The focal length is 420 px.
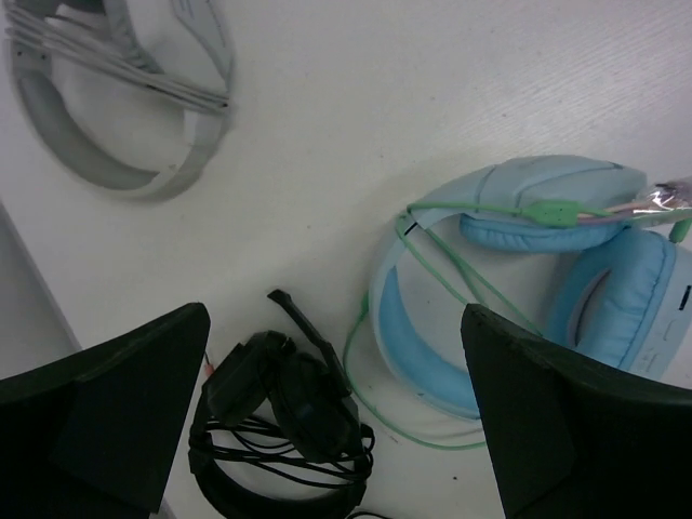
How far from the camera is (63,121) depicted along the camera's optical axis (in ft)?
1.215

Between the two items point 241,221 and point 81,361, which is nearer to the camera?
point 81,361

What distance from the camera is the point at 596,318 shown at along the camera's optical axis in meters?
0.247

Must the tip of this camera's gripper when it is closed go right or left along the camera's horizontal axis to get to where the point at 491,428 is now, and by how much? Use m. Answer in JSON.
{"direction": "right", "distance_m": 0.046}

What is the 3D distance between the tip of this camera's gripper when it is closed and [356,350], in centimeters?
23.6

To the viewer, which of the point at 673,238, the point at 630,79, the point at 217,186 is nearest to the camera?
the point at 673,238

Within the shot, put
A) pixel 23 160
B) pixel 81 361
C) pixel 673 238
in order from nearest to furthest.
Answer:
pixel 81 361 < pixel 673 238 < pixel 23 160

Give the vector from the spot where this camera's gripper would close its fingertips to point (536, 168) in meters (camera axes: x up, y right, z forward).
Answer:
(0.076, 0.122, 0.111)

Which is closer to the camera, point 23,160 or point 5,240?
point 23,160

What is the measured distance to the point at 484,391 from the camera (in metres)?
0.124

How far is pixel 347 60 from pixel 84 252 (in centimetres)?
31.8

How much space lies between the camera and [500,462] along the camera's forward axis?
0.372 feet

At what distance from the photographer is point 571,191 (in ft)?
0.786

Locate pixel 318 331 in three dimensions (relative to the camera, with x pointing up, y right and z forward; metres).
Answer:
(-0.060, -0.028, 0.384)

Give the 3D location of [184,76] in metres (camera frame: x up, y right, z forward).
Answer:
(0.136, -0.118, 0.301)

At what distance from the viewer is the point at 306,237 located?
37.4cm

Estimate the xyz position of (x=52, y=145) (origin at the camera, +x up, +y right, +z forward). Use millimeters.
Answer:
(104, -257, 361)

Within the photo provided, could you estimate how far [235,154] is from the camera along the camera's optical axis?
0.376m

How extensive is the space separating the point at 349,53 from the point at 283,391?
0.900ft

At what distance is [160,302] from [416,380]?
0.259 metres

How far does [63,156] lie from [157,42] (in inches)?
6.00

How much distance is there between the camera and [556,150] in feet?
1.054

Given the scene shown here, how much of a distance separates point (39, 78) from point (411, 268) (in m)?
0.359

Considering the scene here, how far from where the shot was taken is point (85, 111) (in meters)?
0.396

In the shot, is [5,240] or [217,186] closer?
[217,186]

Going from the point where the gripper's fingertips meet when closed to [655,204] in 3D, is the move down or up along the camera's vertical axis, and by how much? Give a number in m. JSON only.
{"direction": "up", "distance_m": 0.049}
